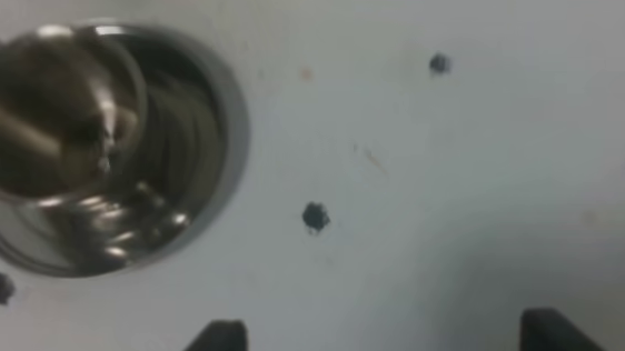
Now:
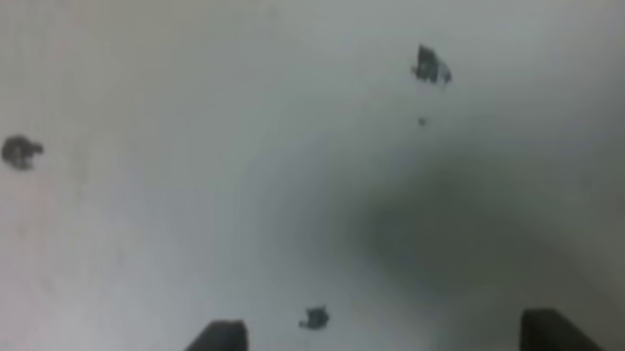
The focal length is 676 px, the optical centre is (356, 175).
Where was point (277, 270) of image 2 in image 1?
out of view
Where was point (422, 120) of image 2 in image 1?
out of view
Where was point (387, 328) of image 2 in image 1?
out of view
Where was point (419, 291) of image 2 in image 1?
out of view
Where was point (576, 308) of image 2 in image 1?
out of view
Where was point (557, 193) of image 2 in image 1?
out of view
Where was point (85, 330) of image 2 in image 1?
out of view
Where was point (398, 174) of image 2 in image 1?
out of view
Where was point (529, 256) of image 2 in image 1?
out of view
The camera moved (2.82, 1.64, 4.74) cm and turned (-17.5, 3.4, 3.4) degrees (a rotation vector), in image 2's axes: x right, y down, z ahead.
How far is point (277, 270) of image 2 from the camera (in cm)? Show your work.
Same point in image 1: out of view, so can't triangulate
Depth by eye ≈ 17.6 cm
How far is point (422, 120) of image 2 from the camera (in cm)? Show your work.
Same point in image 1: out of view, so can't triangulate
Depth by eye ≈ 17.4 cm
